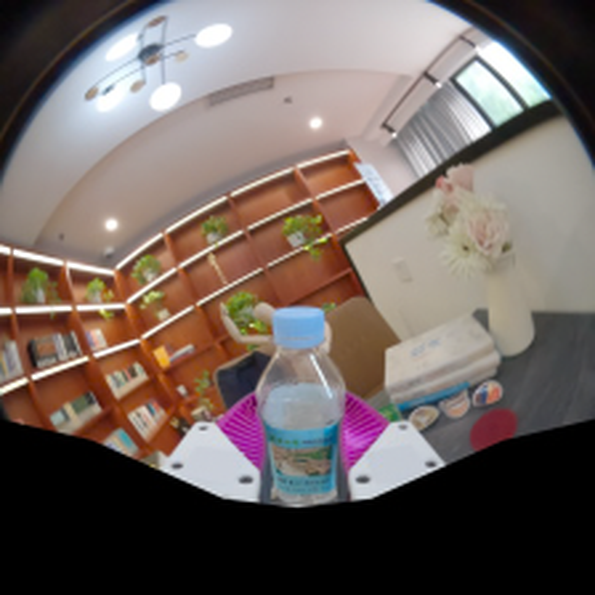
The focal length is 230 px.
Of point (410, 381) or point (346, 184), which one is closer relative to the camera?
point (410, 381)

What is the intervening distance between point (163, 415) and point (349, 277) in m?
2.637

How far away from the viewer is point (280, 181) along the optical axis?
8.206 ft

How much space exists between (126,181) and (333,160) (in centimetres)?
237.4

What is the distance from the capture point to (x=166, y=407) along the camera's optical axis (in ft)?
7.199

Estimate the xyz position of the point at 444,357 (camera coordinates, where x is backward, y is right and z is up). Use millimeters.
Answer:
(-362, 274, -115)

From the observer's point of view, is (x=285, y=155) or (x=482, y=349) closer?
(x=482, y=349)

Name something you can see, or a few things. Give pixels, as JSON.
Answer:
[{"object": "water bottle", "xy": [304, 413]}]

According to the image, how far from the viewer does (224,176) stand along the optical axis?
211.1 cm

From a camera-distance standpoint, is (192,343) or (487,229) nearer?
(487,229)

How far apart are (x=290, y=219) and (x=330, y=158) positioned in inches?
39.57

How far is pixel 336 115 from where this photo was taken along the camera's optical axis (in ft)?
6.030

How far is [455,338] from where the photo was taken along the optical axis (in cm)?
38.9

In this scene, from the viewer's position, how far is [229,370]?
100.7 cm

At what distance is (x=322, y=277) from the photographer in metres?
2.509

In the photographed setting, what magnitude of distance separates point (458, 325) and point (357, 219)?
7.764 ft

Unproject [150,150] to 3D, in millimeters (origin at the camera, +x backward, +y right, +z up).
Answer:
(-1195, -1127, 1106)

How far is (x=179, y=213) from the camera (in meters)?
2.259
